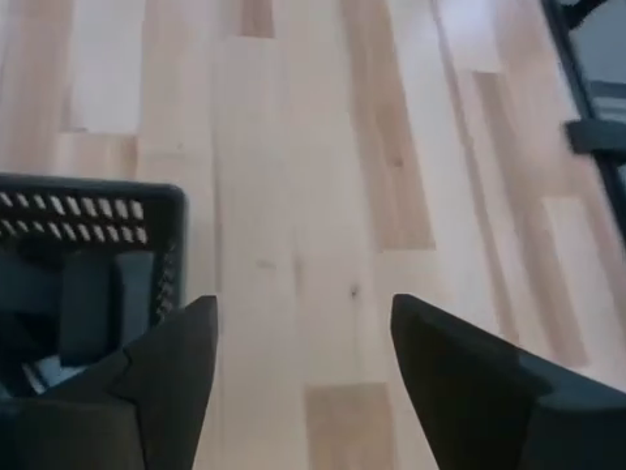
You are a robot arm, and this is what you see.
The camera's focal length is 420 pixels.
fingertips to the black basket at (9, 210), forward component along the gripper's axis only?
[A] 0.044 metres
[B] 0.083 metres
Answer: B
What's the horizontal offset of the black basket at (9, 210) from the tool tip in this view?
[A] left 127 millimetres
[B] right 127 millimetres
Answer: A
